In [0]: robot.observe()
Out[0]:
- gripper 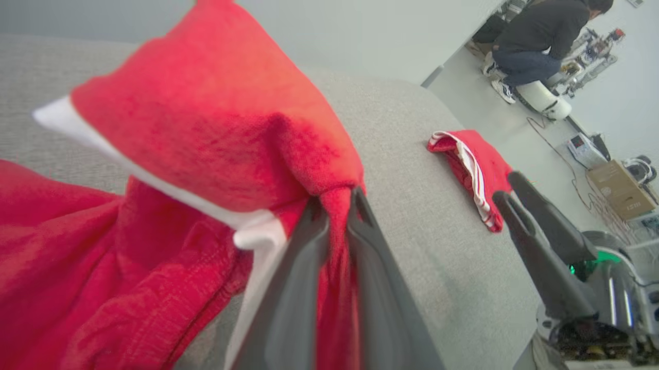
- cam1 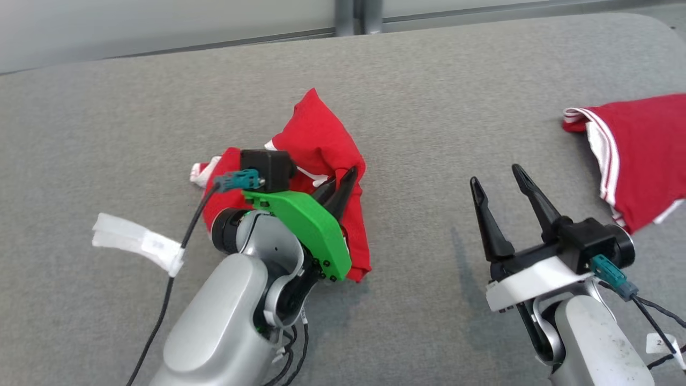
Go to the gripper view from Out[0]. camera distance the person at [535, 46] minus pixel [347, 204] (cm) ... 184.3
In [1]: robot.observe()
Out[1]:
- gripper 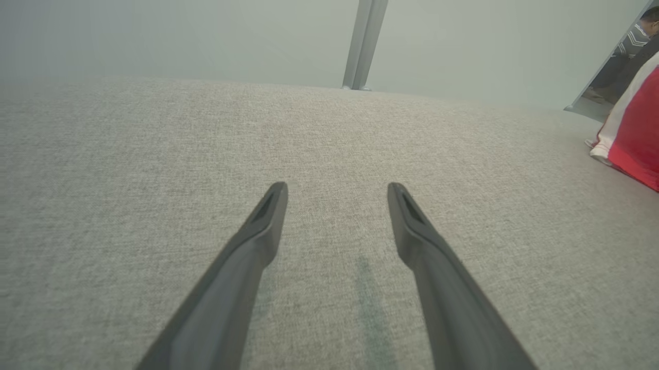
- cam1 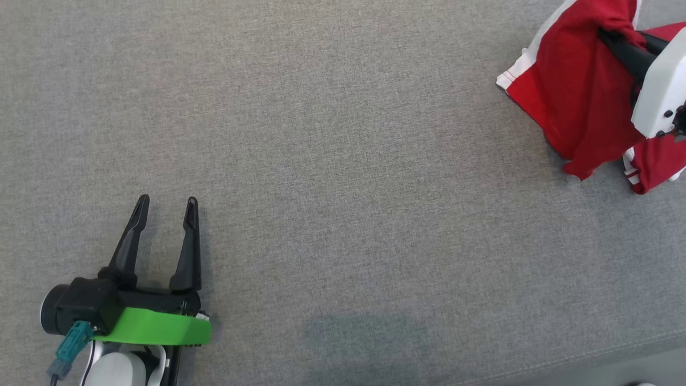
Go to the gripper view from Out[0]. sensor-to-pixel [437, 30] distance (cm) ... 90.3
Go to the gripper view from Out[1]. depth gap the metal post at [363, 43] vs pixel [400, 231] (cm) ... 52.4
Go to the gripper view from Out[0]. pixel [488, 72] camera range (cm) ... 236.5
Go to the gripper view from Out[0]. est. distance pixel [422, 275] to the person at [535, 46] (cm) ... 256.1
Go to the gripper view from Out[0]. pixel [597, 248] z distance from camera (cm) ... 17.3
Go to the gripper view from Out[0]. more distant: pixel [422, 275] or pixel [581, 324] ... pixel [422, 275]
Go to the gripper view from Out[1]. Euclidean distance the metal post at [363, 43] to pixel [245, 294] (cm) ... 65.9
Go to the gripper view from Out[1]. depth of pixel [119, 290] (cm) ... 10.0
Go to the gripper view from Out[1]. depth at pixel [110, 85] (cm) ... 23.1
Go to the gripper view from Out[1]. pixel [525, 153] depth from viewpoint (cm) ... 24.9
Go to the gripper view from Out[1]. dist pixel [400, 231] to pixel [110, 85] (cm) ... 29.4
